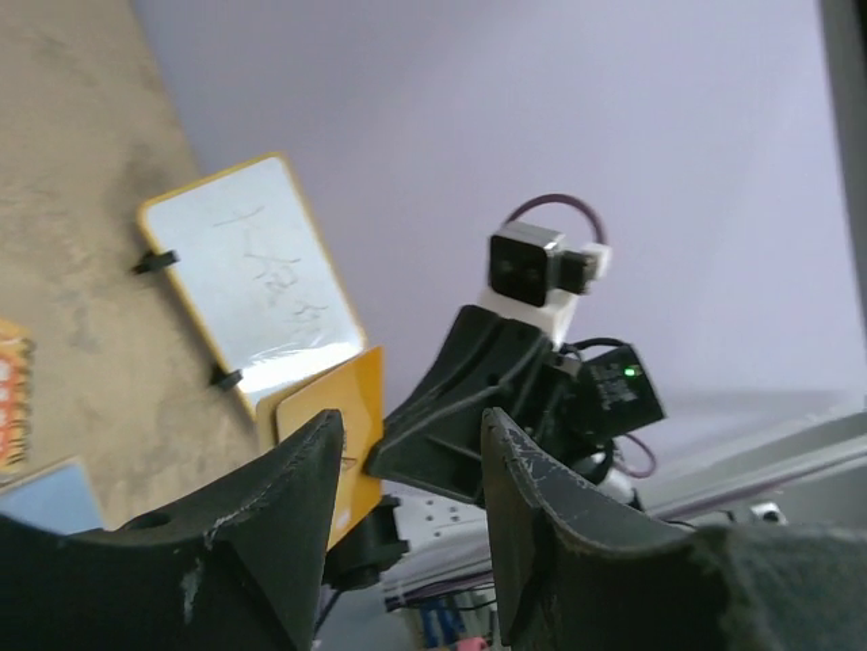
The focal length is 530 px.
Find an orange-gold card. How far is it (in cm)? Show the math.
Location: (16, 345)
Edges: (16, 324), (16, 471)
Size in pixels = 471 - 324 = 147 px
True size ≈ 10.0 cm
Depth = focal length × true size / size in pixels = 530 × 10.0 / 147 = 36.1 cm
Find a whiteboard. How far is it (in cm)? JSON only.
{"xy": [258, 284], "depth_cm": 62.8}
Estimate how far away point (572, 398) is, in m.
0.348
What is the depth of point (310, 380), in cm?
18.1
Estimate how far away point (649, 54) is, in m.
0.734
